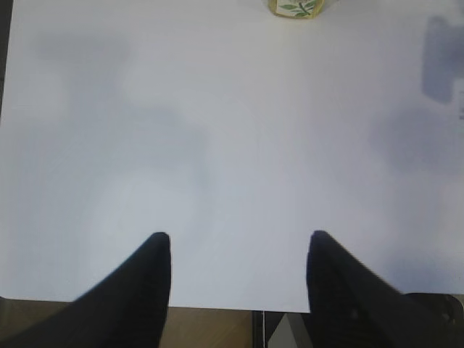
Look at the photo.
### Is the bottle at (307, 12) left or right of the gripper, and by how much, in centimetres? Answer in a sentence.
The side-to-side move that centers the gripper on the bottle at (307, 12) is 7.5 cm to the right.

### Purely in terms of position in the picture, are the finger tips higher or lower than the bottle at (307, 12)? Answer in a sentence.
In the picture, the finger tips appear lower than the bottle at (307, 12).

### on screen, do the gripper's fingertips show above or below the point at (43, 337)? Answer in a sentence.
In the picture, the gripper's fingertips are above the point at (43, 337).

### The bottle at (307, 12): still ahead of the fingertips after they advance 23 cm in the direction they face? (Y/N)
Y.

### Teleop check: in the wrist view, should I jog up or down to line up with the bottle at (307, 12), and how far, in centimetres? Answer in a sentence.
The up/down offset of the bottle at (307, 12) from the tool axis, in the gripper's frame, is 8.5 cm up.

